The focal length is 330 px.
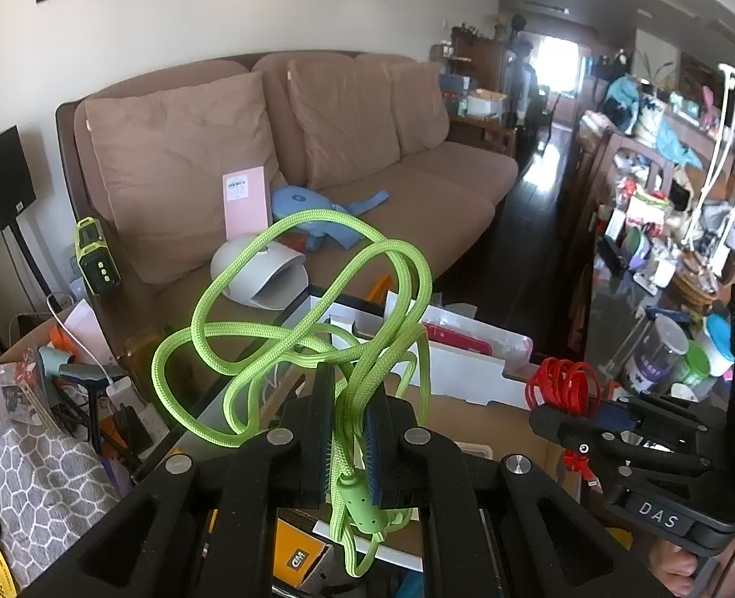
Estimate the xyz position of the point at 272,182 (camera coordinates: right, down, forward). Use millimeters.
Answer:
(-272, -334, 876)

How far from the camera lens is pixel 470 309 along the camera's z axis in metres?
1.097

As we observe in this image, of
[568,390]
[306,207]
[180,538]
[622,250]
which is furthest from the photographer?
[622,250]

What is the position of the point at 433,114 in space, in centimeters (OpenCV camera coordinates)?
(36.0, -96.5, 151.2)

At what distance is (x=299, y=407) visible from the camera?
9.7 centimetres

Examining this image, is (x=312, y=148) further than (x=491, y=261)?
No

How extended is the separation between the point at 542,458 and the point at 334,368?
0.254 meters

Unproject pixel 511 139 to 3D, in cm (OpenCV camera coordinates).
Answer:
(82.7, -88.1, 156.6)

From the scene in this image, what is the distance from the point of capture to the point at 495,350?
0.313m

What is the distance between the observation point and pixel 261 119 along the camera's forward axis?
0.832 m

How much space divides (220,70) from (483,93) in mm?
2064

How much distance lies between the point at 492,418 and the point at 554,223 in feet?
7.367

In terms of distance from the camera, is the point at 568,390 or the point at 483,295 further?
the point at 483,295

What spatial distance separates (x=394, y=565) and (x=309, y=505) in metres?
0.160

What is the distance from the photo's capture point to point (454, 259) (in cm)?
102.0

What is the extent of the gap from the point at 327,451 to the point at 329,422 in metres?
0.011

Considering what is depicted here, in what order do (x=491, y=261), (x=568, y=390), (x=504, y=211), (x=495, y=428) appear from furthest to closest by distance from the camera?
(x=504, y=211) → (x=491, y=261) → (x=495, y=428) → (x=568, y=390)

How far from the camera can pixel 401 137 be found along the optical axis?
1.360 m

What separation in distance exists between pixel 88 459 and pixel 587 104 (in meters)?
2.940

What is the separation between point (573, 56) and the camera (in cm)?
306.4

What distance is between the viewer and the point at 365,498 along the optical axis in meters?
0.096

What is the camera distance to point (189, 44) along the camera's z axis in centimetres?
71.8

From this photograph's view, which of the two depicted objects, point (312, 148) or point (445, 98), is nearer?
point (312, 148)
